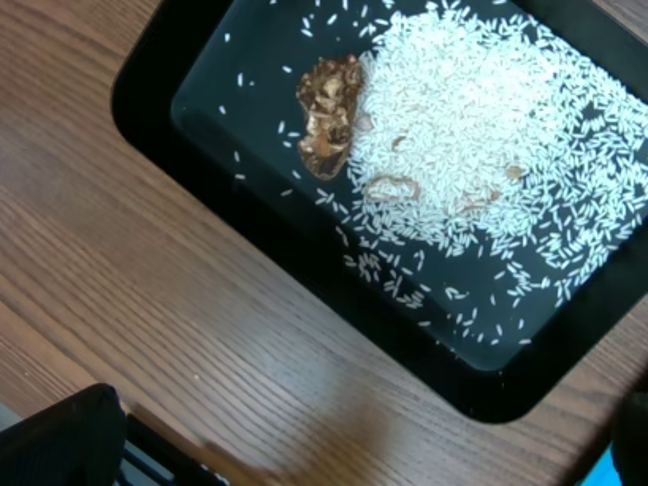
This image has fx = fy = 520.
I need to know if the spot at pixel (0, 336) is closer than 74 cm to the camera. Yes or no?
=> yes
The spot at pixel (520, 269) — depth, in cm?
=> The depth is 27.2 cm.
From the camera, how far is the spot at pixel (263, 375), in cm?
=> I'd say 32.8 cm.
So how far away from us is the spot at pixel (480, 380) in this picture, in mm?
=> Estimated at 285 mm.
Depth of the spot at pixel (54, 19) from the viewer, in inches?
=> I'd estimate 12.5 in.
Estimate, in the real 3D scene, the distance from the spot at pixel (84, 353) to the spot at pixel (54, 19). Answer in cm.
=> Straight line: 21.1 cm.
